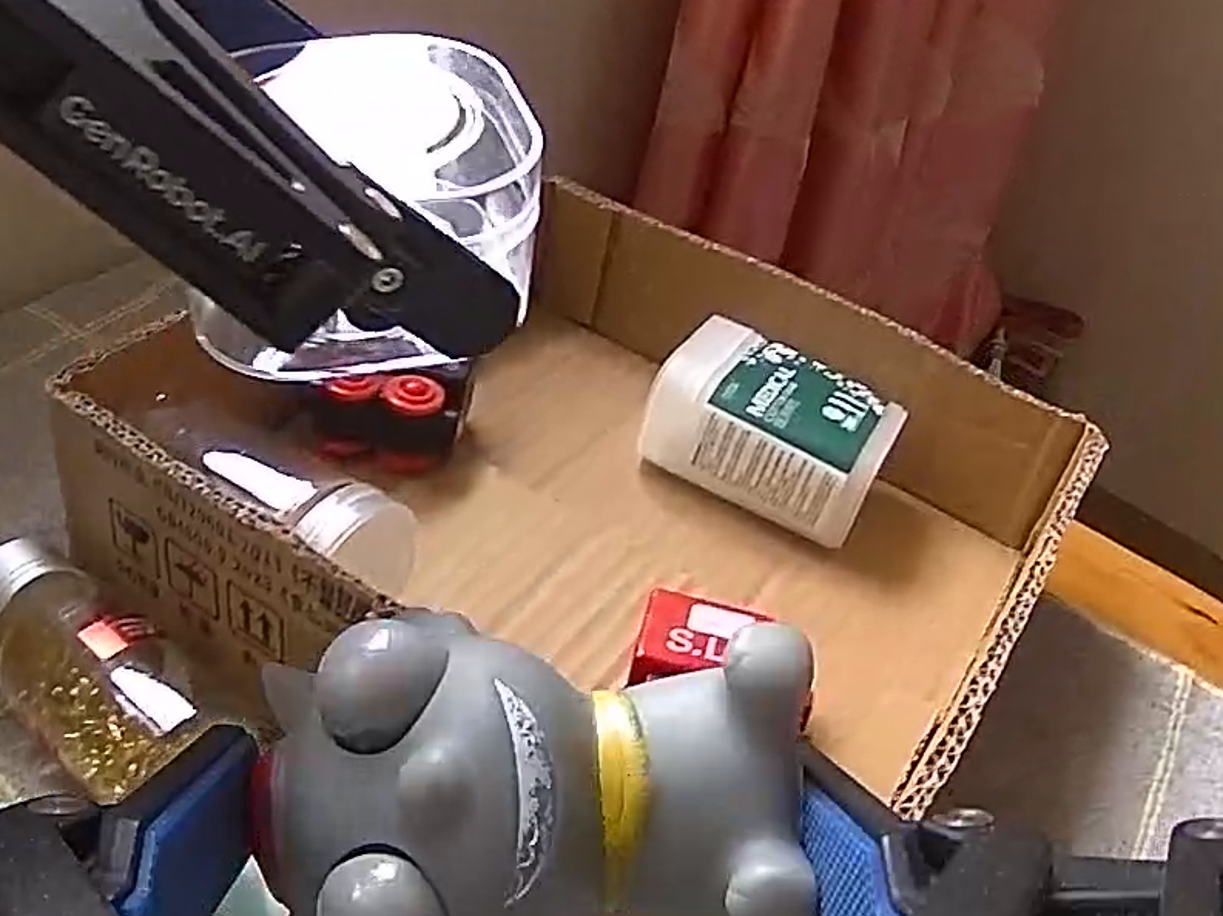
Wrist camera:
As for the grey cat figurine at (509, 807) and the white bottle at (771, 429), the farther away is the white bottle.
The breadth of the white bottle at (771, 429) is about 0.084 m.
